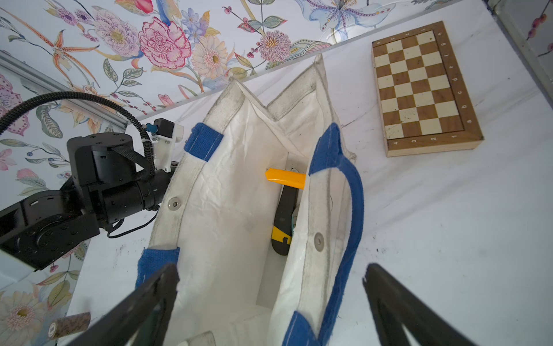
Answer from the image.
Query: How far is the point at (x=86, y=41) from where the picture was taken? Answer in a sentence.
Result: The point at (x=86, y=41) lies at roughly 539mm from the camera.
Query: Estimate depth: the point at (x=424, y=247). Answer in a sentence.
Result: Looking through the camera, the point at (x=424, y=247) is about 293mm away.
Query: Where along the depth axis is the point at (x=92, y=311), counting from the camera? Answer in a sentence.
Result: The depth at the point at (x=92, y=311) is 527mm.
Query: The point at (x=53, y=297) is how far from the camera? Answer in a sentence.
Result: The photo places the point at (x=53, y=297) at a depth of 601mm.
Query: What distance is the point at (x=488, y=120) from the camera at? Answer in a sentence.
Result: The point at (x=488, y=120) has a depth from the camera of 312mm.
Query: From where this photo was taken, how far away is the point at (x=420, y=74)? Answer in a sentence.
Result: From where the picture was taken, the point at (x=420, y=74) is about 350mm away.
